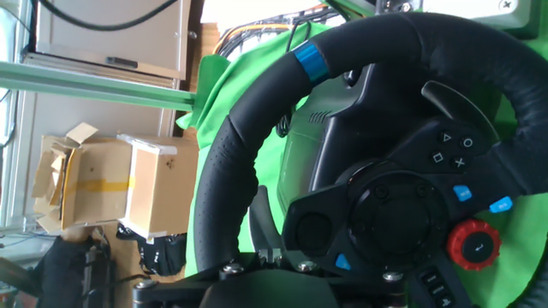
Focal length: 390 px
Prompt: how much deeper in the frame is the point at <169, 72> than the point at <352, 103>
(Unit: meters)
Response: about 1.7 m

